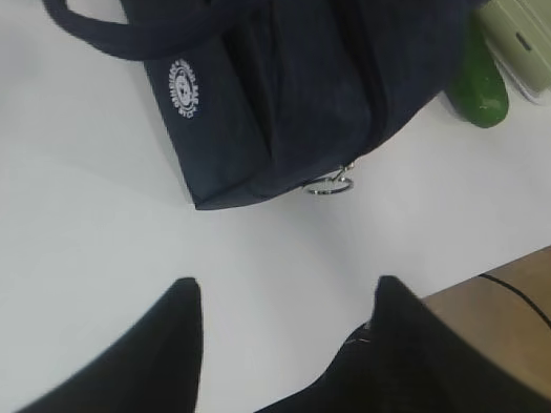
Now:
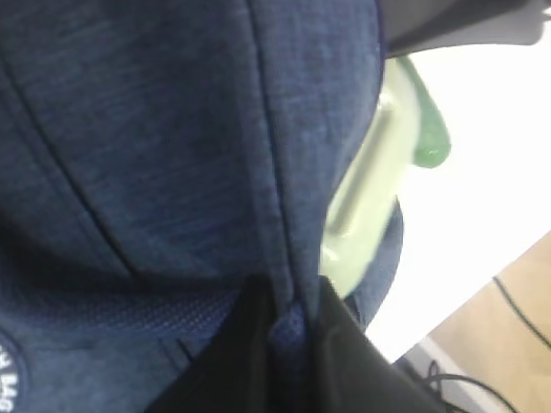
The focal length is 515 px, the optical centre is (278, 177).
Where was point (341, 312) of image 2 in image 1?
on the gripper
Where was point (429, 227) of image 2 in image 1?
[493, 183]
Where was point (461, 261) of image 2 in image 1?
[519, 222]
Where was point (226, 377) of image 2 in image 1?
on the gripper
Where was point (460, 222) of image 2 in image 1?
[521, 188]
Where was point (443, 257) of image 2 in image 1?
[503, 213]
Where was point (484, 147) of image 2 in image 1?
[548, 134]
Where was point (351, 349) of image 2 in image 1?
on the gripper
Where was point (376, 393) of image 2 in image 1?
on the gripper
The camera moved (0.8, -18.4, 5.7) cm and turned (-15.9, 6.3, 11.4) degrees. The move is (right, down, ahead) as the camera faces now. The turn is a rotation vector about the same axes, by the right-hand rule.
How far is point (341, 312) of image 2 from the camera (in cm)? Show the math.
In image 1: it moves with the camera, so can't triangulate
Depth ≈ 9.8 cm
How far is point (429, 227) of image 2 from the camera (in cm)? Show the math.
In image 1: (493, 183)
Lens distortion: small
Without the rotation = (493, 183) rotated by (15.9, -6.3, -11.4) degrees = (420, 2)
Disparity in y = 2 − 227 = -225 px
Pixels from centre = 2 − 177 = -175 px
Depth = (focal length × move down − pixels from centre × move ahead) / disparity = (515 × (-18.4) − (-175) × 5.7) / (-225) = (-9476 − (-997.5)) / (-225) = -8478.5 / (-225) = 37.7 cm
